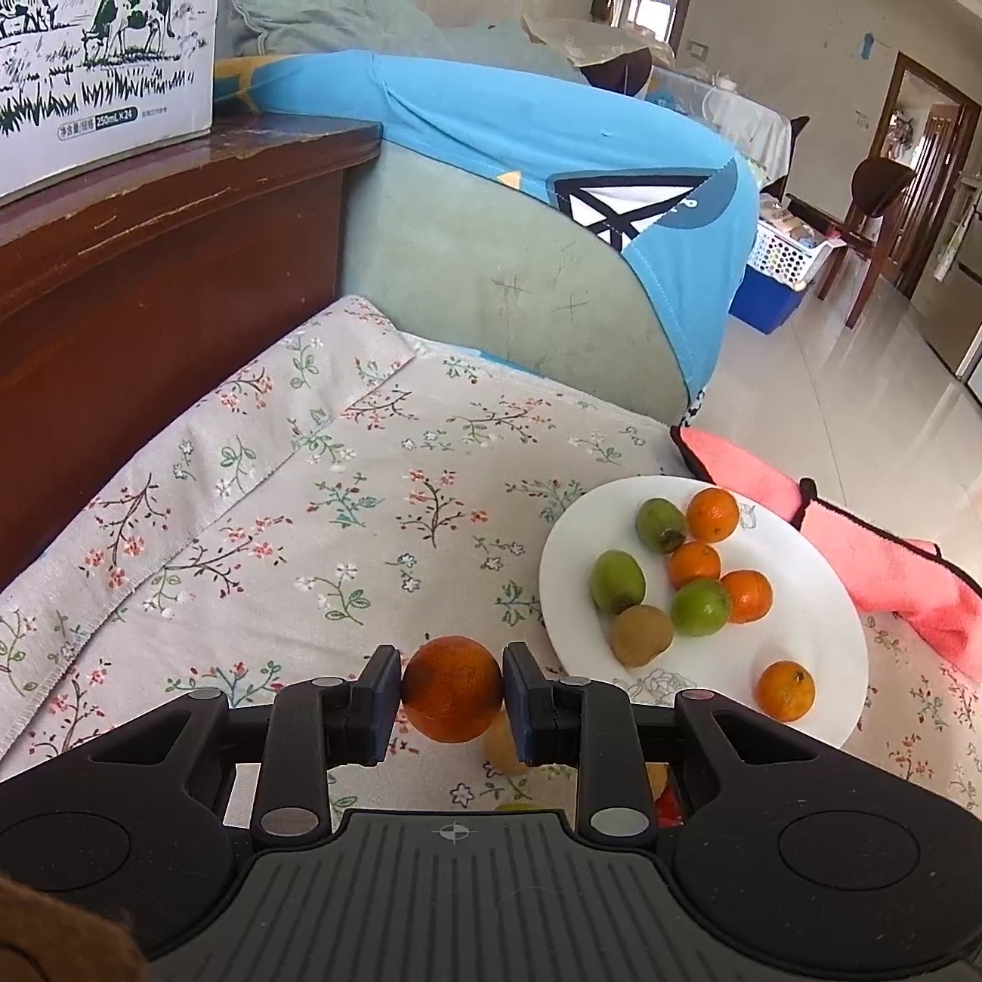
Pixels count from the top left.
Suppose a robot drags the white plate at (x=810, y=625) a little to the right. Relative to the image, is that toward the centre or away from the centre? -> away from the centre
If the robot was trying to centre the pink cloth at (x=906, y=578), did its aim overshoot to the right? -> no
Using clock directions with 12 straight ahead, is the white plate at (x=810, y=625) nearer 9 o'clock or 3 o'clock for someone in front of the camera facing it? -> 9 o'clock
